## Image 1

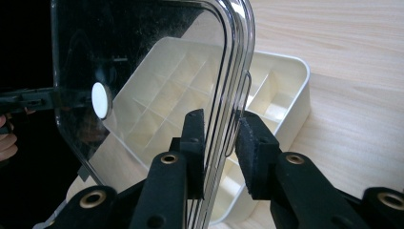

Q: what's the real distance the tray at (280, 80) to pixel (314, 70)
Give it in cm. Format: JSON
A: {"estimate_cm": 5.5}
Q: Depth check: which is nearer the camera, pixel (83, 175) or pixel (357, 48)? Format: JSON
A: {"estimate": "pixel (357, 48)"}
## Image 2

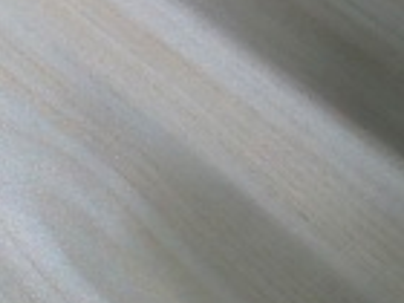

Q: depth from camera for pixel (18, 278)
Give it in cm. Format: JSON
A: {"estimate_cm": 13.6}
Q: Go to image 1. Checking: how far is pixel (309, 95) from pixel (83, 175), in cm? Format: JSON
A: {"estimate_cm": 46.4}
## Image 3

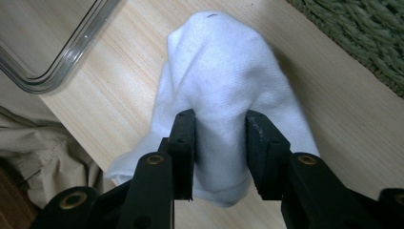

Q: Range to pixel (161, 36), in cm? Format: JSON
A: {"estimate_cm": 14.8}
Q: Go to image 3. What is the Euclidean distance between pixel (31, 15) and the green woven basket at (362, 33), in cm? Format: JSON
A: {"estimate_cm": 23.2}
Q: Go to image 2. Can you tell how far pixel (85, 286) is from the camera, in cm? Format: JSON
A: {"estimate_cm": 13.4}
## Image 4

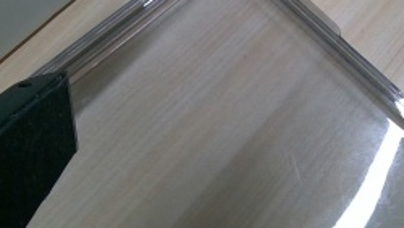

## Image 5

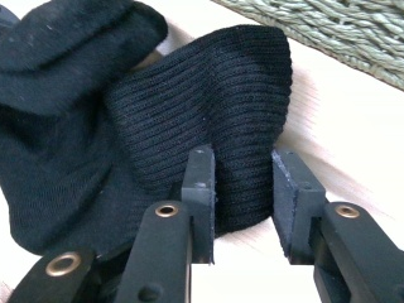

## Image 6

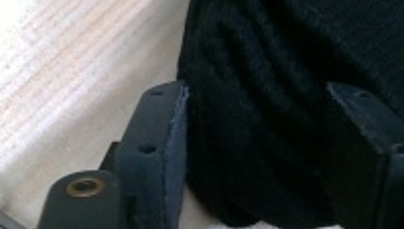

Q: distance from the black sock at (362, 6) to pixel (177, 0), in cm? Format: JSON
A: {"estimate_cm": 5.3}
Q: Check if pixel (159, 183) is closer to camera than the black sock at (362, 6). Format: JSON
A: {"estimate": true}
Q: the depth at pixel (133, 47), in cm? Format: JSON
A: {"estimate_cm": 12.4}
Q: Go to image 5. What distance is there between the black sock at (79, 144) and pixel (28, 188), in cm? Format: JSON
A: {"estimate_cm": 2.4}
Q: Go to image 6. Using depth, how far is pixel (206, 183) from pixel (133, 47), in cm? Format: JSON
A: {"estimate_cm": 4.3}
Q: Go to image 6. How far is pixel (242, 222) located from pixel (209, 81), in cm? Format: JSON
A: {"estimate_cm": 4.3}
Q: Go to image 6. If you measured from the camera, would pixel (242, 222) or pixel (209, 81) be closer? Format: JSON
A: {"estimate": "pixel (209, 81)"}
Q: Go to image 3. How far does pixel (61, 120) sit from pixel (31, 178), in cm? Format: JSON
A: {"estimate_cm": 10.5}
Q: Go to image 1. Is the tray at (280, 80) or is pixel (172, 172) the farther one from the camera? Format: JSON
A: {"estimate": "tray at (280, 80)"}
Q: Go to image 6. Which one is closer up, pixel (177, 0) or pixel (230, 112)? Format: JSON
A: {"estimate": "pixel (230, 112)"}
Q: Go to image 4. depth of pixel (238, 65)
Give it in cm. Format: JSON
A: {"estimate_cm": 16.2}
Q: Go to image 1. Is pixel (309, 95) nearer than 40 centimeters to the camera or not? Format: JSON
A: {"estimate": true}
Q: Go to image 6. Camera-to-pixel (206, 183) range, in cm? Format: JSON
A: {"estimate_cm": 11.3}
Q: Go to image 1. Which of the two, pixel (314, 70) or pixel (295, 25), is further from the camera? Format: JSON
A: {"estimate": "pixel (295, 25)"}
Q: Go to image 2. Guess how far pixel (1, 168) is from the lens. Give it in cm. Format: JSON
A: {"estimate_cm": 14.0}
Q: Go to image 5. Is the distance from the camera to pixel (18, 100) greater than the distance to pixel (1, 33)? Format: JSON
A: {"estimate": false}
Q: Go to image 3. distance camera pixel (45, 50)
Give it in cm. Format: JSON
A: {"estimate_cm": 16.6}
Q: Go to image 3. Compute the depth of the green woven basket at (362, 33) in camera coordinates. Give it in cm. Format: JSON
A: {"estimate_cm": 10.2}
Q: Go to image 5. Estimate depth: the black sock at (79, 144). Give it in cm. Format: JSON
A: {"estimate_cm": 11.6}
